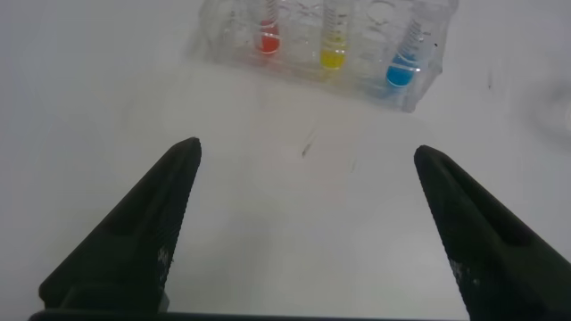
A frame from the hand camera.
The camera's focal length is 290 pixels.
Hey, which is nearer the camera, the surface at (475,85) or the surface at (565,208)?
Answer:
the surface at (565,208)
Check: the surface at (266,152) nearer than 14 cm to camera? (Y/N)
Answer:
N
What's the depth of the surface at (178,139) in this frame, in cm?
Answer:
~32.4 cm
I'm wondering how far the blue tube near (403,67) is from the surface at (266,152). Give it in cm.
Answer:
~16.4 cm
